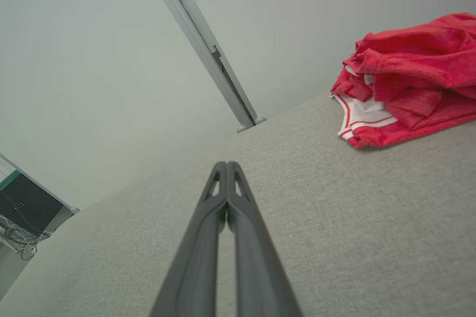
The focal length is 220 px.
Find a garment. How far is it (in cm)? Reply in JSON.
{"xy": [420, 74], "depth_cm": 18.7}
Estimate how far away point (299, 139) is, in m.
0.316
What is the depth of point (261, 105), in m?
0.713
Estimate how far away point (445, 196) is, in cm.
16.4
